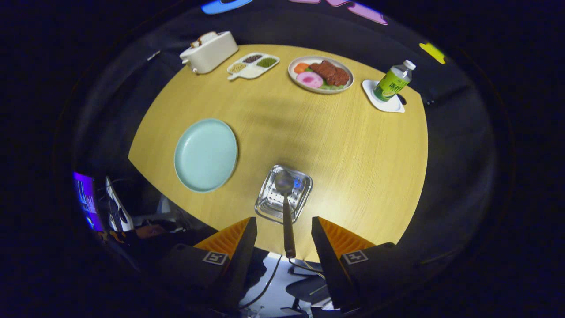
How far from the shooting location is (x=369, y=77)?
0.360 meters

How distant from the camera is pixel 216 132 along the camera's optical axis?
349mm

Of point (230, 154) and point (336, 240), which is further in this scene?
point (230, 154)

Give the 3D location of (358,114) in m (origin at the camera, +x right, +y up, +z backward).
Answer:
(0.199, 0.158, -0.341)

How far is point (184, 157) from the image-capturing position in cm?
34.2

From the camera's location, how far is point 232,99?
0.377 metres

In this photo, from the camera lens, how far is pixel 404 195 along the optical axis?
291 millimetres

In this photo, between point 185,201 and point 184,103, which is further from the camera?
point 184,103

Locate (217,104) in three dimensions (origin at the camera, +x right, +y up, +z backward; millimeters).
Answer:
(-212, 213, -378)

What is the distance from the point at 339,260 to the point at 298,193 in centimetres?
22.6

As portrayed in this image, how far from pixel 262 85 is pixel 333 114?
0.238m

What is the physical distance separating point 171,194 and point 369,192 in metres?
0.565

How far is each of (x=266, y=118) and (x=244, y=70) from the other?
250 millimetres

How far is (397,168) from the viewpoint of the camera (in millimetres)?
306

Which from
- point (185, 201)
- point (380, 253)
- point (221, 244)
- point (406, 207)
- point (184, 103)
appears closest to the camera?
point (380, 253)

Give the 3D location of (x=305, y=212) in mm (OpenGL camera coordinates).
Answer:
(44, -124, -313)

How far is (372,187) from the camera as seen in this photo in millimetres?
307

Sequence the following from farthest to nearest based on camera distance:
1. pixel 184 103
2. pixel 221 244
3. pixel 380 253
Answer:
pixel 184 103 > pixel 221 244 > pixel 380 253

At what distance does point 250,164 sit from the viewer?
342 mm

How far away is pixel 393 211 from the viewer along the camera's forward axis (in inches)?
11.35

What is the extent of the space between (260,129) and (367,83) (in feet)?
1.263

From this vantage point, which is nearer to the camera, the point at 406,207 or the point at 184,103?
the point at 406,207

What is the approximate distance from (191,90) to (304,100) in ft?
1.460
